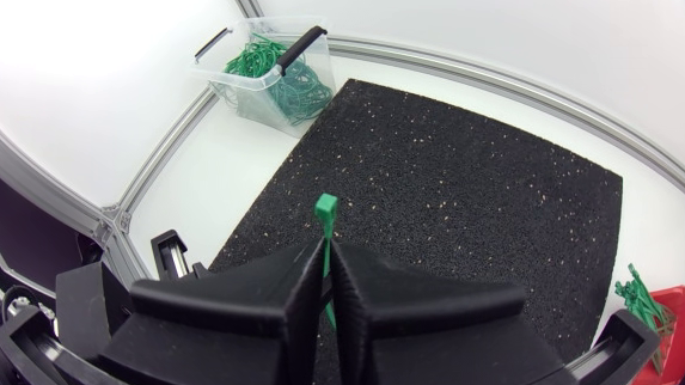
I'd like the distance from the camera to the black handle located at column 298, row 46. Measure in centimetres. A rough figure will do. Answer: 37
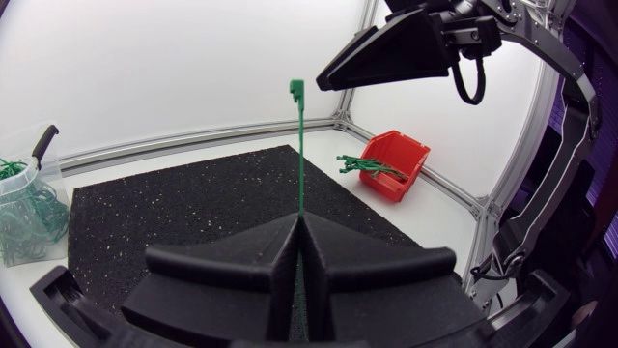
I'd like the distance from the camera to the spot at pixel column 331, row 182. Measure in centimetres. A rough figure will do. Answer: 54
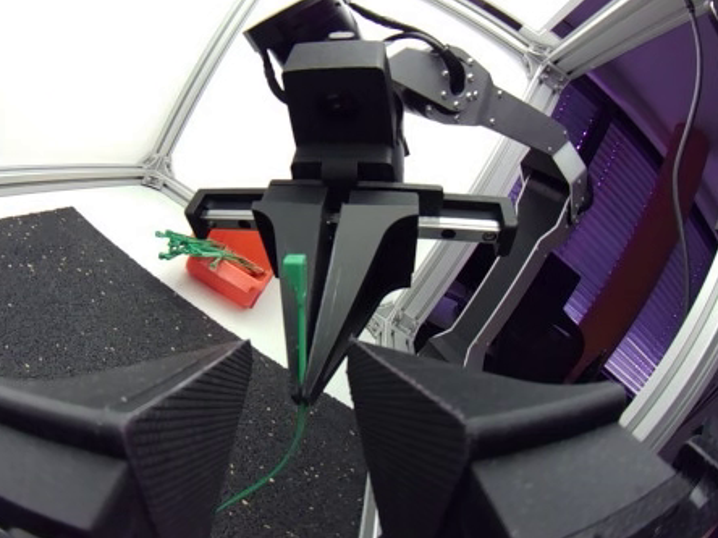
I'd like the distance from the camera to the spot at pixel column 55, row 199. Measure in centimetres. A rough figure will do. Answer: 47
